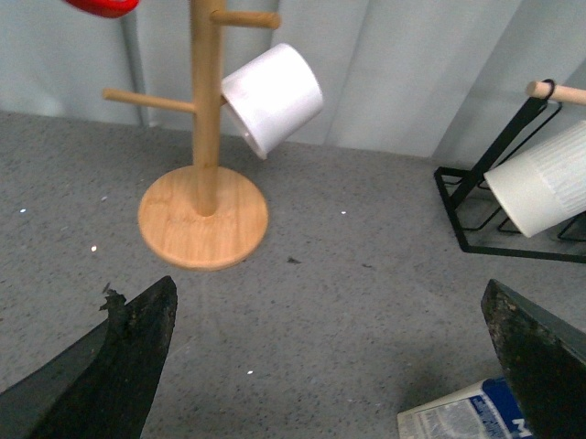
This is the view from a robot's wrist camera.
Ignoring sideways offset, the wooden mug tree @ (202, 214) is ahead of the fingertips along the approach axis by 24.7 cm.
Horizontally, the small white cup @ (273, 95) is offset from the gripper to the left.
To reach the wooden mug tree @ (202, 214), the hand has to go left.
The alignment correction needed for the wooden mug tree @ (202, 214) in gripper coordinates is 9.9 cm left and 10.6 cm down.
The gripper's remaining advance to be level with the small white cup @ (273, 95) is 20.8 cm.
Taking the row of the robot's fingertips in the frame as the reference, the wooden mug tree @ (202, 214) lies above it.
